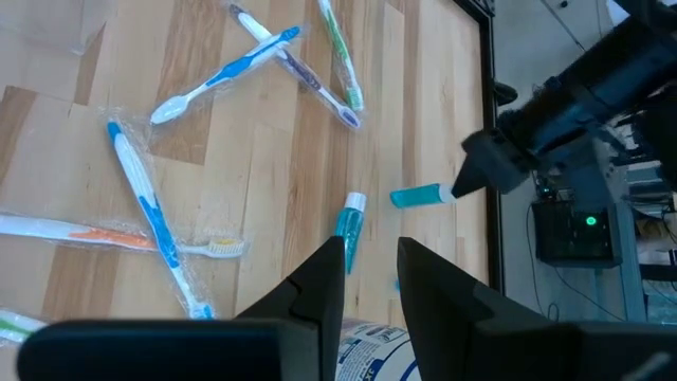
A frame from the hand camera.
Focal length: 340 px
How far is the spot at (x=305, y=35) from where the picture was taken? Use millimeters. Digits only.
396
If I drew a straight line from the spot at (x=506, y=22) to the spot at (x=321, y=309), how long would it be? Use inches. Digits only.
146
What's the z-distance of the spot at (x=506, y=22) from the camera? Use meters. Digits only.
3.08
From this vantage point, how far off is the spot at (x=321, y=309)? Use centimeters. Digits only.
6
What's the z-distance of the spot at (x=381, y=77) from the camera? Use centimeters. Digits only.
47
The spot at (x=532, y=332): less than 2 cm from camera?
nope
